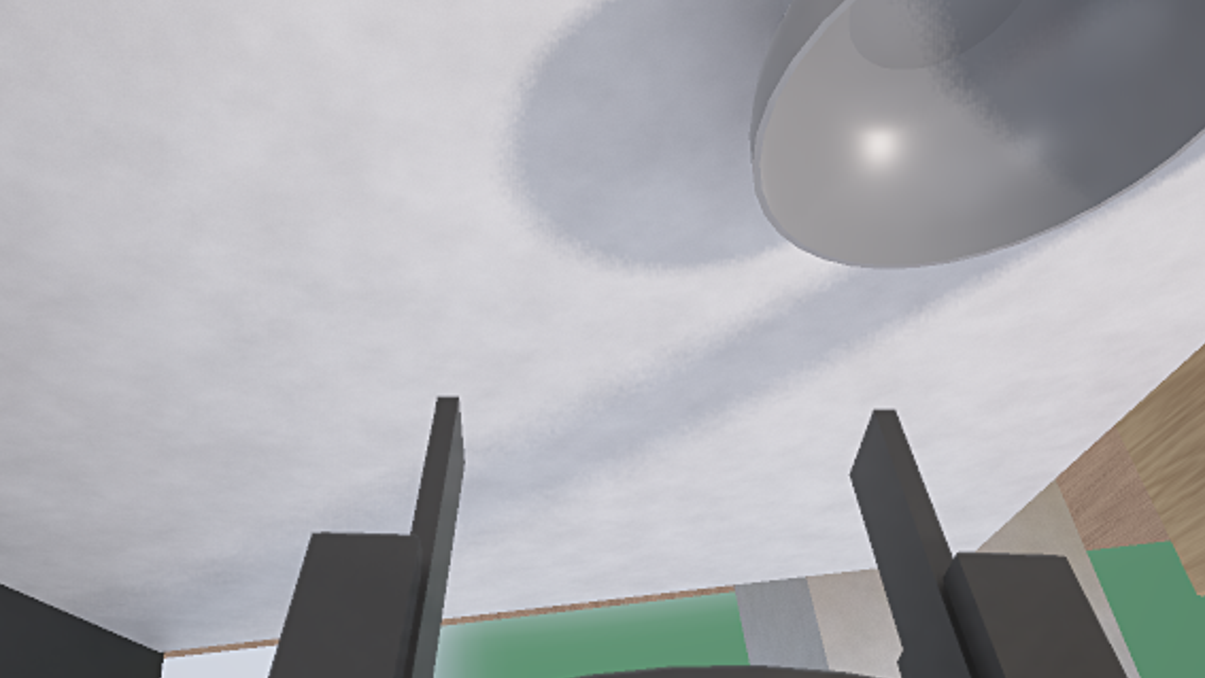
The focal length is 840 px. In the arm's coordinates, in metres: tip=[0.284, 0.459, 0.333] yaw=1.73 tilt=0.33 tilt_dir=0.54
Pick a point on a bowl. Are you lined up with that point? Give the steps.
Bowl: pixel (997, 58)
Going straight down, the gripper lands: above the image
Offset right in the image ~ 0.202 m
Offset up in the image ~ -0.127 m
Image right, in the arm's axes = (cos(yaw), sin(yaw)) = (cos(1.73), sin(1.73)) = (-0.159, 0.987)
Image up, in the arm's axes = (-sin(yaw), cos(yaw)) = (-0.987, -0.159)
Move = offset right * image right + offset up * image up = 0.202 * (-0.159, 0.987) + (-0.127) * (-0.987, -0.159) = (0.093, 0.220) m
Target = tip + move = (0.284, 0.459) + (0.093, 0.220) = (0.377, 0.679) m
Length of the move = sqrt(0.093**2 + 0.220**2) = 0.239 m
Lined up (within 0.02 m)? 0.239 >= 0.02, so no
